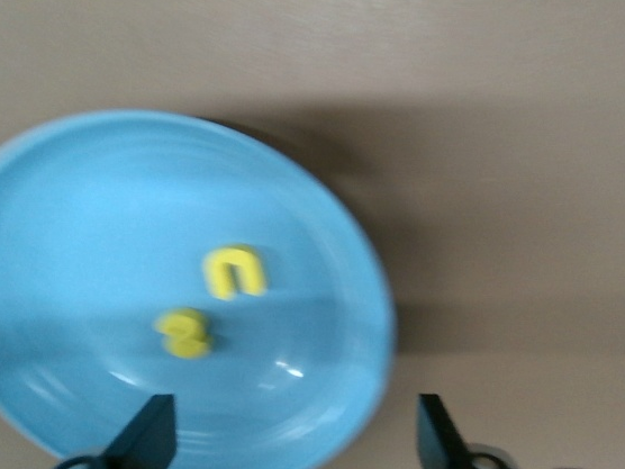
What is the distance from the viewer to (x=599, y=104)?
174 mm

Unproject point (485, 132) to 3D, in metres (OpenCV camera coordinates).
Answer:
(0.072, -0.043, 0.180)

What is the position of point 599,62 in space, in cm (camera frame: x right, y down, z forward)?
(11.3, -6.8, 16.8)

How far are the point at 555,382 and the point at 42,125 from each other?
0.28m

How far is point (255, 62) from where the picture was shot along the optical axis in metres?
0.18

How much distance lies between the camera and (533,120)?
0.583ft

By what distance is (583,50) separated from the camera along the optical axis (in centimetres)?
16.7

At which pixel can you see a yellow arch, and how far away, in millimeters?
(234, 273), 201 millimeters

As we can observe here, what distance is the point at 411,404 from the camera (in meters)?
0.23

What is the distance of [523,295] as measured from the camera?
20.5 centimetres

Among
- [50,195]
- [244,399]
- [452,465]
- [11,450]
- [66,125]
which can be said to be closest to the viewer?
[452,465]

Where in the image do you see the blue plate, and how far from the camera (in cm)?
(74, 213), 19.4 cm

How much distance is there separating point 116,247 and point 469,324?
17.2 cm

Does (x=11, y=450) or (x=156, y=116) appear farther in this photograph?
(x=11, y=450)

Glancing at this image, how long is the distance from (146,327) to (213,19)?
0.14 metres

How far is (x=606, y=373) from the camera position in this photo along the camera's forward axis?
0.717 feet

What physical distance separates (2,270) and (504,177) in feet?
0.74

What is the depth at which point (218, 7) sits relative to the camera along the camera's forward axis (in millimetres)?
170

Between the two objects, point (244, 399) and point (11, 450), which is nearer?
point (244, 399)
